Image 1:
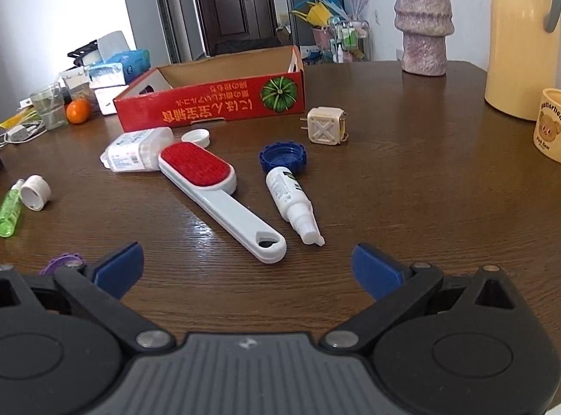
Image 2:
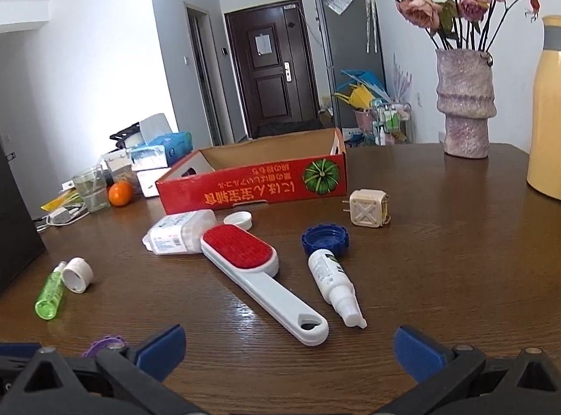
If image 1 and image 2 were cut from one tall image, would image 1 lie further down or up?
Down
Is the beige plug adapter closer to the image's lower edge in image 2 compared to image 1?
Yes
